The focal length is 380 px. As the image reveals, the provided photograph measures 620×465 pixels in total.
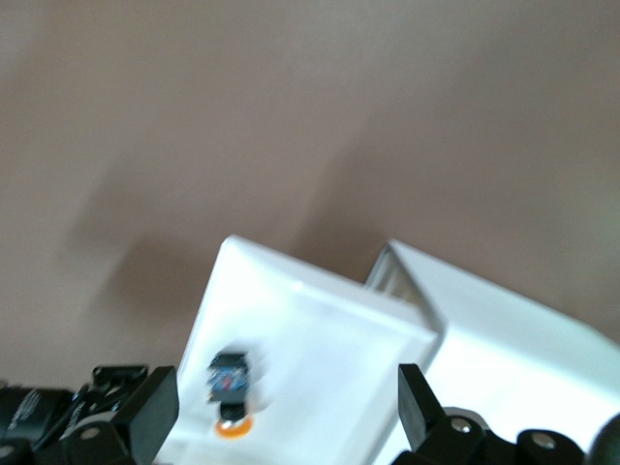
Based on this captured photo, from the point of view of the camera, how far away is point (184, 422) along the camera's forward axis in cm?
40.2

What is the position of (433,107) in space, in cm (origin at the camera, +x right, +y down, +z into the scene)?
(16.6, -17.4, 51.2)

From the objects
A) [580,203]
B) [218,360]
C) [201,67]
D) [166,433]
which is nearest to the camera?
[166,433]

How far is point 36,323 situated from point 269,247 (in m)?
0.418

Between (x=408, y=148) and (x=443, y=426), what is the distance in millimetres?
468

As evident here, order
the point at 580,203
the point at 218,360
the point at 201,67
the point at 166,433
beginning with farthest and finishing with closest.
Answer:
the point at 580,203, the point at 201,67, the point at 218,360, the point at 166,433

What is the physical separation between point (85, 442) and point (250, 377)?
307 millimetres

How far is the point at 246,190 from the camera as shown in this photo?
21.63 inches

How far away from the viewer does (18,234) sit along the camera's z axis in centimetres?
57.7

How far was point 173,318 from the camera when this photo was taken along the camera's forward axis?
60.7cm

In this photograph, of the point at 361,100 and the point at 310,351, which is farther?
the point at 361,100

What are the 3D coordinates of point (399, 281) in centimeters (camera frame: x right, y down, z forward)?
(10.2, 5.6, 44.0)

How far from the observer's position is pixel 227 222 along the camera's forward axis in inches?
22.13

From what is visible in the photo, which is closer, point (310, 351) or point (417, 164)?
point (310, 351)

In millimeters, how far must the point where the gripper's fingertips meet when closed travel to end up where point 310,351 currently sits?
226

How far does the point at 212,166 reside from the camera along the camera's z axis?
1.776 ft

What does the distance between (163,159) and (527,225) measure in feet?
1.781

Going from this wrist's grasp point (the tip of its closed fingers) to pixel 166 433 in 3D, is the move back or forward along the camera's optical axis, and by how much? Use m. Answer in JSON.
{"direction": "back", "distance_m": 0.027}

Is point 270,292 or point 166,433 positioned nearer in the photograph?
point 166,433

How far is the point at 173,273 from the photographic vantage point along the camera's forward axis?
58.6cm

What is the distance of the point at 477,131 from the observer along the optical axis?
20.43 inches

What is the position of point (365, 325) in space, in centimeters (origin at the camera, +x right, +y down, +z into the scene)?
(5.2, 9.0, 36.9)

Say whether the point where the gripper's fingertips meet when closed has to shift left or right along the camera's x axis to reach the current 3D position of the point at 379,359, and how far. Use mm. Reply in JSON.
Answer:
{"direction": "right", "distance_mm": 78}

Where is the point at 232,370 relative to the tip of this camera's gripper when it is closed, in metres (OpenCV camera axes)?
(-0.065, 0.071, 0.195)

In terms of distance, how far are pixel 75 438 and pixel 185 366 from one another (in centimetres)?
30.9

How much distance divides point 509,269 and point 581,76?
28.3 cm

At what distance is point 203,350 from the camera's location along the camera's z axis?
0.386 metres
